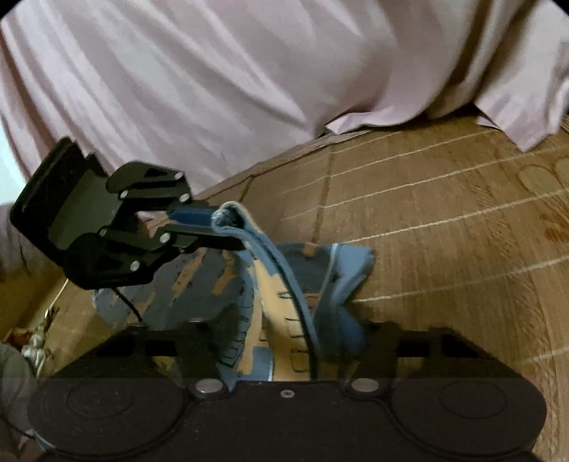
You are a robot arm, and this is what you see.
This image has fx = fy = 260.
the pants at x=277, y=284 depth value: 12.1 cm
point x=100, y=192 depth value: 15.6 cm
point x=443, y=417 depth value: 4.0 cm
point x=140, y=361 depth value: 6.0 cm
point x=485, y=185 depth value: 17.8 cm
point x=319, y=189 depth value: 31.5 cm
